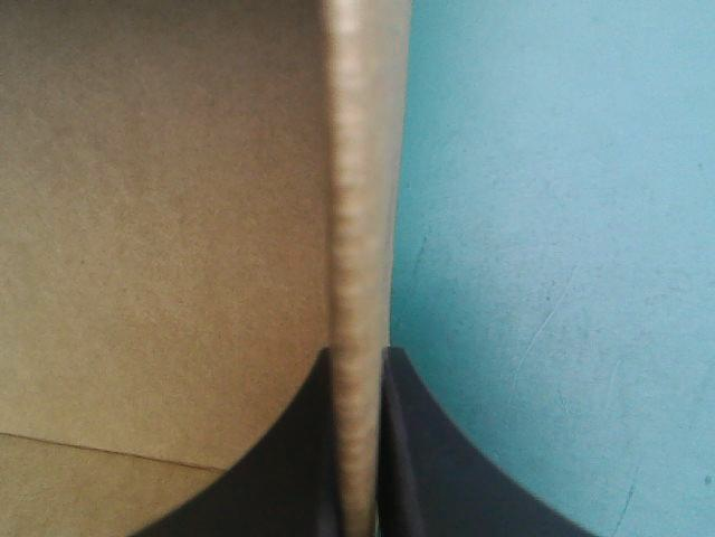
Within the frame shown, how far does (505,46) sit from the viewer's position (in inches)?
15.37

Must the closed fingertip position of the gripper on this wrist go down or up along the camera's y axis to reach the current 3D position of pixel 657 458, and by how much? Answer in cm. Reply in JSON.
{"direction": "down", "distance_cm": 7.8}

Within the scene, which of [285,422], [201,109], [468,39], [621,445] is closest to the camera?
[285,422]

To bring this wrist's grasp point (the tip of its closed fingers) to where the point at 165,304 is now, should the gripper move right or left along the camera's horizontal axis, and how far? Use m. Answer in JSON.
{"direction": "left", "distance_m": 0.063}

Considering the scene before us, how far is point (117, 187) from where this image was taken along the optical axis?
0.562 ft

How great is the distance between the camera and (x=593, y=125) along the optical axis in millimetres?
353

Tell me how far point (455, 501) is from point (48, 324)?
0.171 m

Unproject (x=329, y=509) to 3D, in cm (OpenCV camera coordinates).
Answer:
(-0.3, 3.2, 6.6)

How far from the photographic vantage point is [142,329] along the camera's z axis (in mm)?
184

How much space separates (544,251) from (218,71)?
241mm

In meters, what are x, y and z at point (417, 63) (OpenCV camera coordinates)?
(0.045, -0.131, 0.406)

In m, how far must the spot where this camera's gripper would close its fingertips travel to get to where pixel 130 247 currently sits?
0.096

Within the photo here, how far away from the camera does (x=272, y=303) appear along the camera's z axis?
0.565 feet

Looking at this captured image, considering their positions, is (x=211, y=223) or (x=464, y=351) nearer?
(x=211, y=223)

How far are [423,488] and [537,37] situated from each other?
14.90 inches

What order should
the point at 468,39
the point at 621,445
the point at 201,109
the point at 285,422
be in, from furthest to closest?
the point at 468,39 → the point at 621,445 → the point at 201,109 → the point at 285,422

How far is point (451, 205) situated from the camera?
0.362 m

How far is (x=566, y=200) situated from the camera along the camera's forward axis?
1.120ft

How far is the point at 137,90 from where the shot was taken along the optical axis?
162 mm

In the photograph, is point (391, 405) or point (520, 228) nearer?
point (391, 405)

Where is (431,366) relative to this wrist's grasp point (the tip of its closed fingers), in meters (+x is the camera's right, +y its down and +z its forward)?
(0.044, 0.042, 0.208)

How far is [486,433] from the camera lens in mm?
311

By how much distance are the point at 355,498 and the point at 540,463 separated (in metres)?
0.246

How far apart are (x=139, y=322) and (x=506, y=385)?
21.3 centimetres

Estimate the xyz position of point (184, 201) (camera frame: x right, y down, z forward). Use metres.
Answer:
(-0.052, -0.012, 0.169)

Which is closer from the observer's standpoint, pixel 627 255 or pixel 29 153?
pixel 29 153
